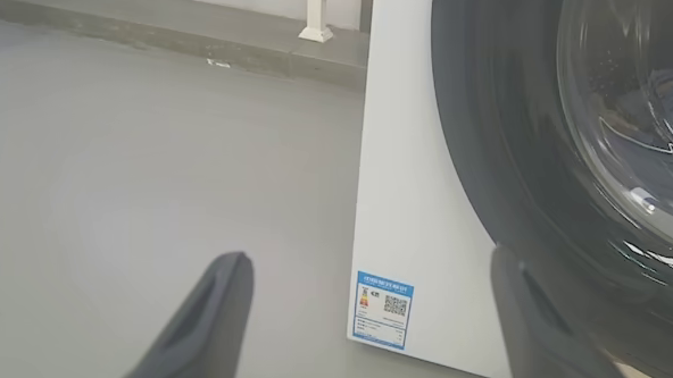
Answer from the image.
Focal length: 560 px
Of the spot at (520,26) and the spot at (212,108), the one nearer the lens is the spot at (520,26).
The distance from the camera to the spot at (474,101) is 43.4 centimetres.
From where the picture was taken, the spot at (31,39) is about 142.3 centimetres away.
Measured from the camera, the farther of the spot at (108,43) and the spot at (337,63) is the spot at (108,43).
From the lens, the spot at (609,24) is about 40.5 centimetres away.
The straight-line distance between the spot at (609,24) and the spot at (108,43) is 129.2 centimetres.
